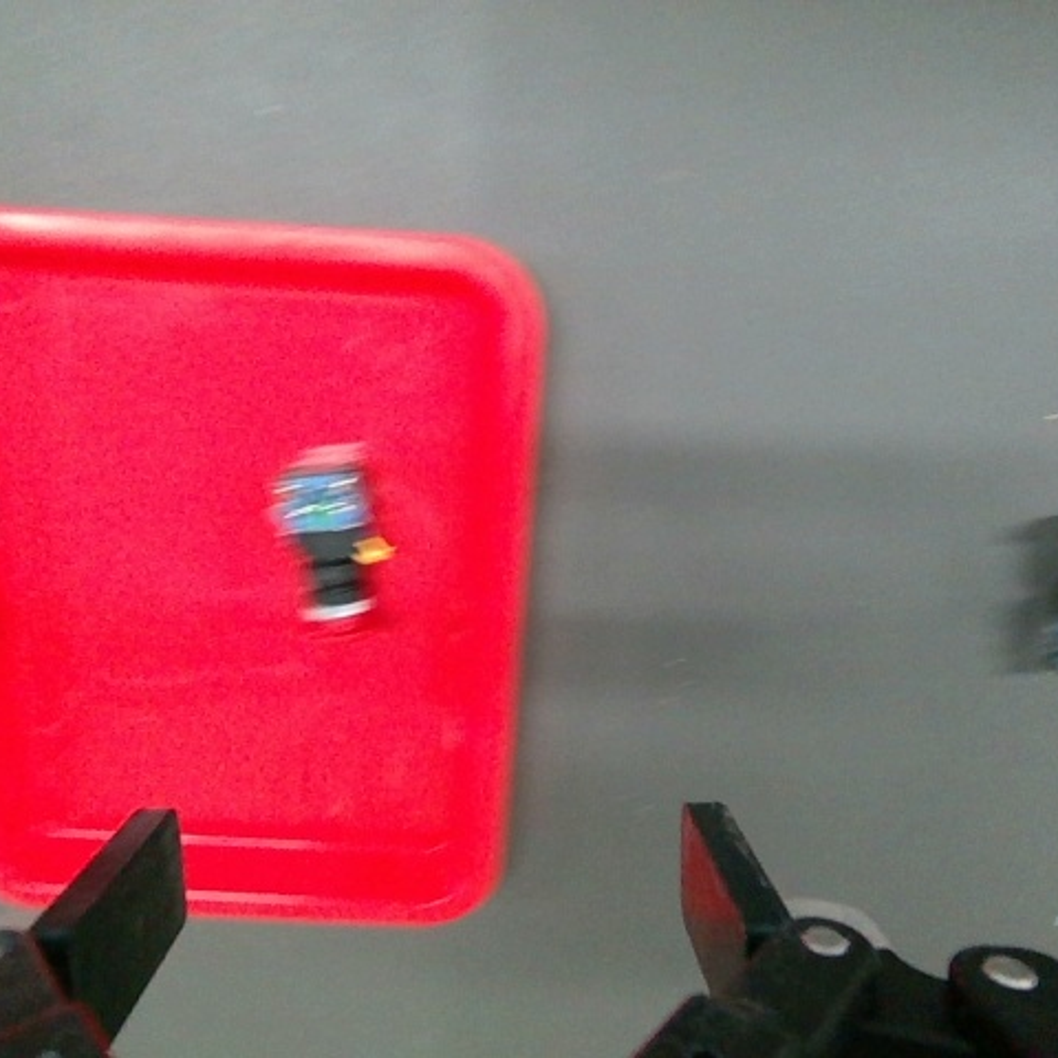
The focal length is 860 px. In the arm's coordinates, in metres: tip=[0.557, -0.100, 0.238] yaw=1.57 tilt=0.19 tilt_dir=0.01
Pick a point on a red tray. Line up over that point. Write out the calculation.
Red tray: pixel (109, 384)
Going straight down, the gripper lands at: (464, 528)
Gap right in the picture ~ -0.155 m
Gap up in the picture ~ 0.070 m
Picture right, in the arm's axes = (cos(yaw), sin(yaw)) = (cos(1.57), sin(1.57)) = (0.001, 1.000)
Picture up, in the arm's axes = (-sin(yaw), cos(yaw)) = (-1.000, 0.001)
Move = gap right * picture right + gap up * picture up = -0.155 * (0.001, 1.000) + 0.070 * (-1.000, 0.001) = (-0.070, -0.155) m
New position = tip + move = (0.557, -0.100) + (-0.070, -0.155) = (0.487, -0.255) m
Distance to move = sqrt((-0.070)**2 + (-0.155)**2) = 0.170 m
Already lined up (within 0.02 m)? 0.170 >= 0.02, so no
